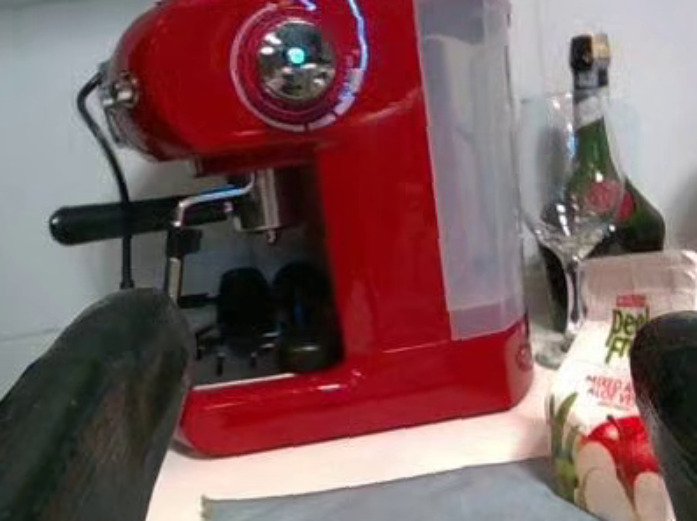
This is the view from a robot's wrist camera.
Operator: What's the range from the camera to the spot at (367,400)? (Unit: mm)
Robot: I'd estimate 447 mm.
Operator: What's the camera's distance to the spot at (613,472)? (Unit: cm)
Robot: I'd estimate 30.2 cm.
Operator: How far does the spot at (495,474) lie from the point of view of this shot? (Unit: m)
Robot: About 0.371 m.
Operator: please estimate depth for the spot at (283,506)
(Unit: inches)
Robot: I'd say 14.4 in.
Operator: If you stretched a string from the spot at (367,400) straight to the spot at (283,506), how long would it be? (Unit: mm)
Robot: Roughly 101 mm in a straight line.
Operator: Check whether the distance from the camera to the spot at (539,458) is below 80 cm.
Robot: Yes.
